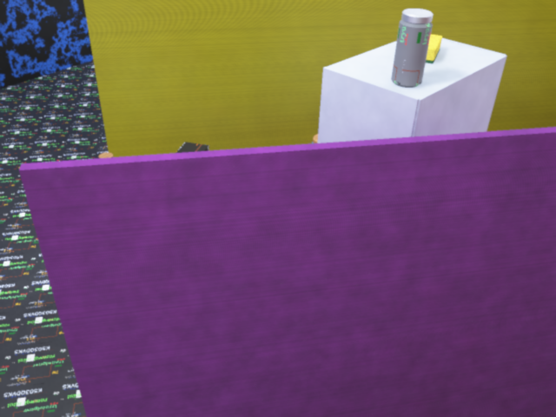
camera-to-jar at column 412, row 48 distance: 101.5cm
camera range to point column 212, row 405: 119.5cm
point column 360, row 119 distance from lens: 112.9cm
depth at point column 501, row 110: 217.2cm
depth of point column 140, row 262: 94.0cm
